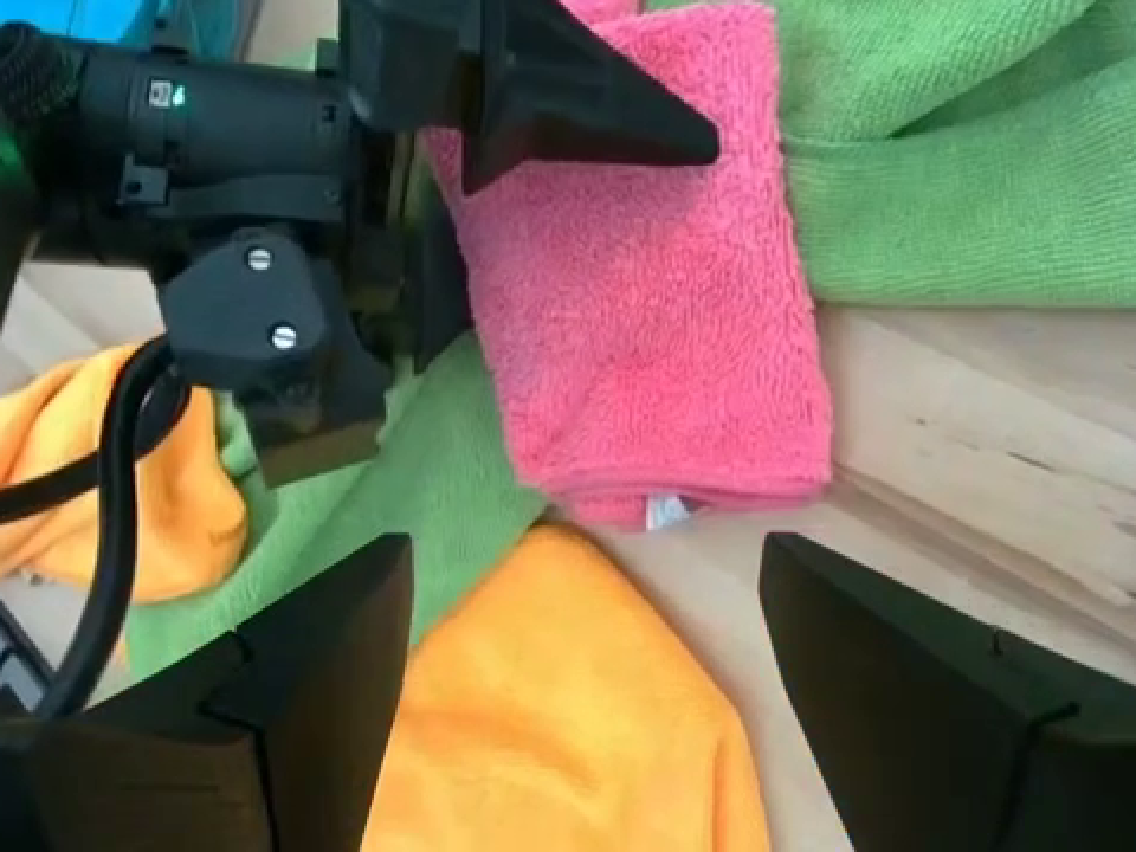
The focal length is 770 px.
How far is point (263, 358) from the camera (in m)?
0.159
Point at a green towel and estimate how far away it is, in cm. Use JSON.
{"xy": [1040, 140], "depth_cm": 20.4}
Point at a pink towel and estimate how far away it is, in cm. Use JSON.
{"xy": [640, 304], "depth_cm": 23.6}
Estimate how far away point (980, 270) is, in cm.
21.1
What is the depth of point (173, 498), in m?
0.355
